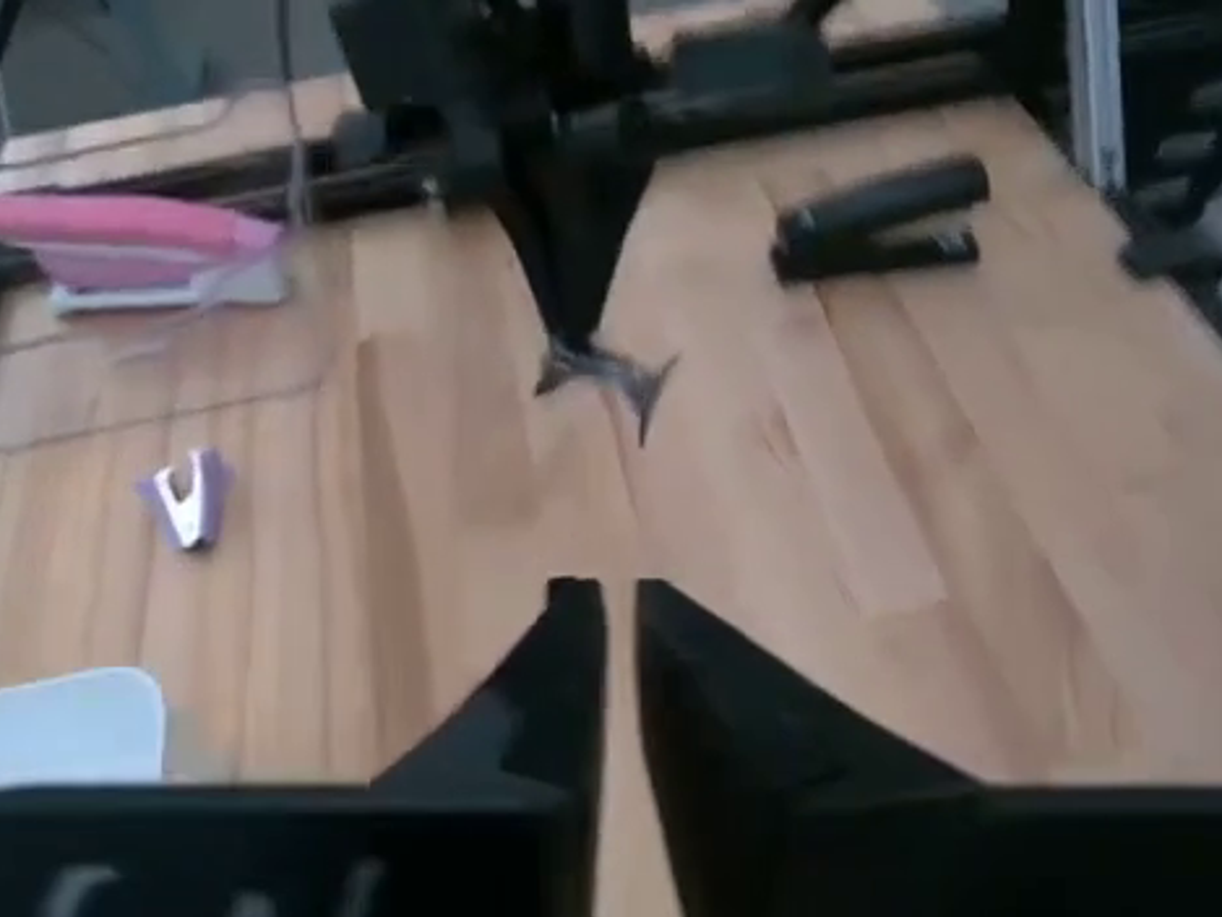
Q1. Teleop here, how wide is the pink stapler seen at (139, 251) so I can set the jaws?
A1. Close to 7.2 centimetres.

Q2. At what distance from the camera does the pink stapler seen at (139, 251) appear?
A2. Looks like 51.0 centimetres.

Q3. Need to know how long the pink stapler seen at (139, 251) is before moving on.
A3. Looks like 15.1 centimetres.

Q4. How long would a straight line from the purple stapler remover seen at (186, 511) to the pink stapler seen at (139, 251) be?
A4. Just about 17.7 centimetres.

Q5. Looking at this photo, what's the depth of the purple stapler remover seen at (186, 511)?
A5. Estimated at 44.8 centimetres.

